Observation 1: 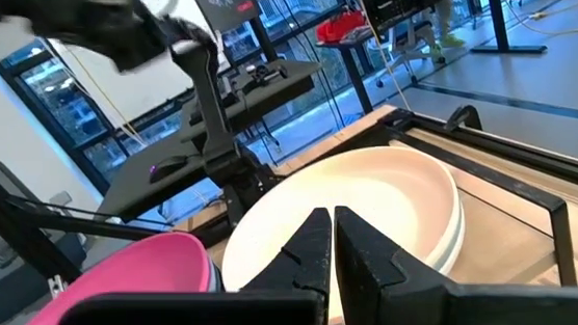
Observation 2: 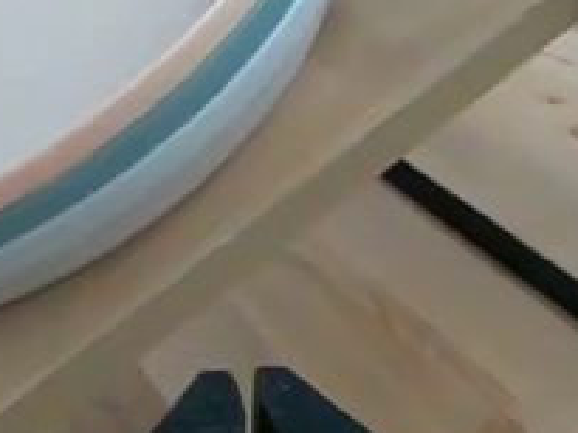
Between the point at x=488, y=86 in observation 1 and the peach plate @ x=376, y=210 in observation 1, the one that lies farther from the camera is the point at x=488, y=86 in observation 1.
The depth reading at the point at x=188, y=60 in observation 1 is seventy centimetres.
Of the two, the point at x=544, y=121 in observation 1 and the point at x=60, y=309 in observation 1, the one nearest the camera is the point at x=60, y=309 in observation 1.
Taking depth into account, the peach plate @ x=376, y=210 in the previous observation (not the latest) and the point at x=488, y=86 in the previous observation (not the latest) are two hundred eighty-three centimetres apart.
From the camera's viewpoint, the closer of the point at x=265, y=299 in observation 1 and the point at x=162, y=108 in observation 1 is the point at x=265, y=299 in observation 1.
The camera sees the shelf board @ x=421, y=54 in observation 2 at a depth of nineteen centimetres.
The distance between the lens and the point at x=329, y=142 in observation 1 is eighty-two centimetres.
